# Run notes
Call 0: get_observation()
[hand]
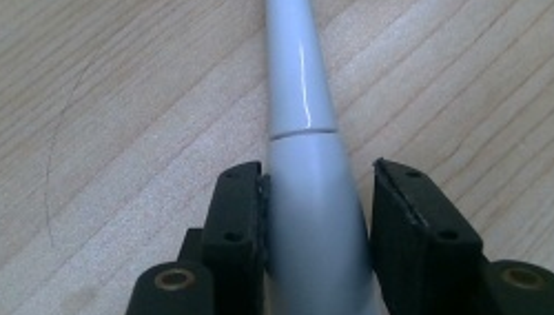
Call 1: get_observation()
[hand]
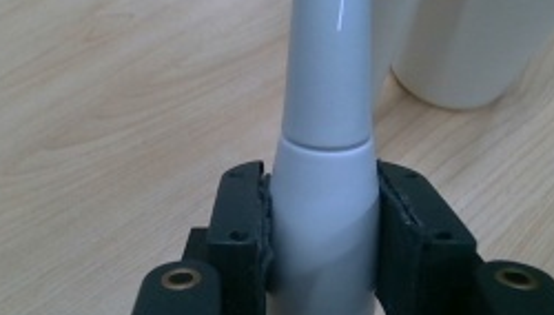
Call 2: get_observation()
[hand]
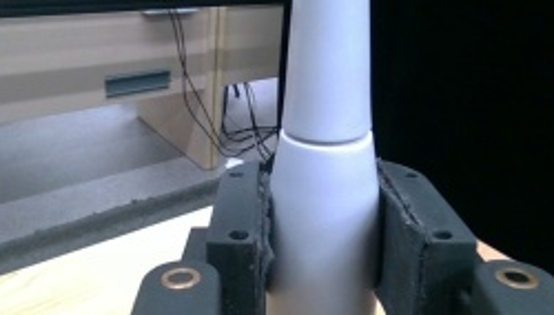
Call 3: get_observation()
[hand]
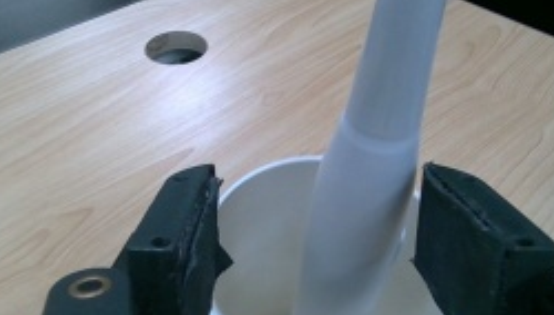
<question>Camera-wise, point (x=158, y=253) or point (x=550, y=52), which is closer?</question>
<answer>point (x=158, y=253)</answer>
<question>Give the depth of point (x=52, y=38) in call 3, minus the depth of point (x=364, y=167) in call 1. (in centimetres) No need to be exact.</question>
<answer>30</answer>
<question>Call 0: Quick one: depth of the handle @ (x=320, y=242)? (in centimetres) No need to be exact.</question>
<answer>9</answer>
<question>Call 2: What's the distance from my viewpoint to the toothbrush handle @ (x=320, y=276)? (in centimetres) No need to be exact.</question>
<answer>9</answer>
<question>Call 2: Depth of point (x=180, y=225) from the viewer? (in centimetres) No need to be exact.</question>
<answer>51</answer>
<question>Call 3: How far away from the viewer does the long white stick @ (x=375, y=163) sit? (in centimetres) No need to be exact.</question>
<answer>9</answer>
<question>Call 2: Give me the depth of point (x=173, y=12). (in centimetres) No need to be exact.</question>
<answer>144</answer>
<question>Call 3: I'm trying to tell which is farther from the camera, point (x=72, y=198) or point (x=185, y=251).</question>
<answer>point (x=72, y=198)</answer>
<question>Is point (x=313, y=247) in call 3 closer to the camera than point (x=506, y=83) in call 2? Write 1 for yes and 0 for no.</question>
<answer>1</answer>
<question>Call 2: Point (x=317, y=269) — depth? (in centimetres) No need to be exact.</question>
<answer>9</answer>
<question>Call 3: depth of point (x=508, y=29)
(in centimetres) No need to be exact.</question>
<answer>42</answer>
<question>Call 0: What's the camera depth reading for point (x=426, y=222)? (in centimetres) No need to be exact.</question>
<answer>8</answer>
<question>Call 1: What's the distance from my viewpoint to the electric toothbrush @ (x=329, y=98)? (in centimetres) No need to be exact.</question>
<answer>9</answer>
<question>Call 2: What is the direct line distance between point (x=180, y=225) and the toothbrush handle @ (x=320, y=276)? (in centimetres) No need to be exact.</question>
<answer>43</answer>
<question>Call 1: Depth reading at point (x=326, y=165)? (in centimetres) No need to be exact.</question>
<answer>9</answer>
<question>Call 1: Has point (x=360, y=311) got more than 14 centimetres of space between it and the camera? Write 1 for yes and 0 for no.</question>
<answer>0</answer>
